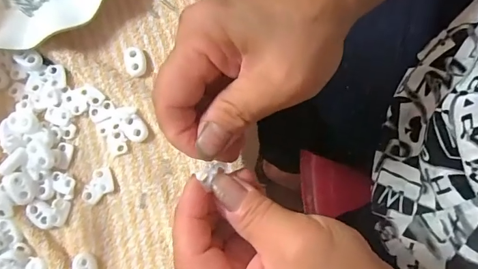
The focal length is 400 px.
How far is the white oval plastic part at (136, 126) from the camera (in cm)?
28.1
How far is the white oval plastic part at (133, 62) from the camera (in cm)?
29.2
